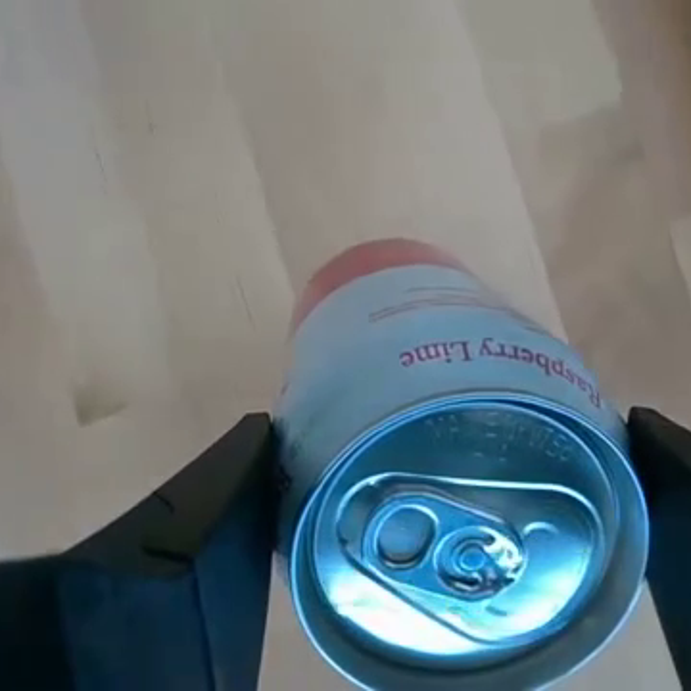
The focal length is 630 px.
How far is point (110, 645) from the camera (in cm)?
5.2
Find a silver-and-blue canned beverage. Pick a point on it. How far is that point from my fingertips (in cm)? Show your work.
Where the fingertips would meet: at (442, 451), depth ≈ 10.9 cm
Silver-and-blue canned beverage: at (463, 548), depth ≈ 9.1 cm
Forward = object depth - fingertip depth = 9.1 - 10.9 = -1.8 cm
Right of the fingertips ≈ 0.1 cm
Down from the fingertips ≈ 1.1 cm
Distance = √(forward² + right² + down²) = √((-1.8)² + 0.1² + 1.1²) = 2.1 cm
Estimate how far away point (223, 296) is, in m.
0.24
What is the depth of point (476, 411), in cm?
8.6
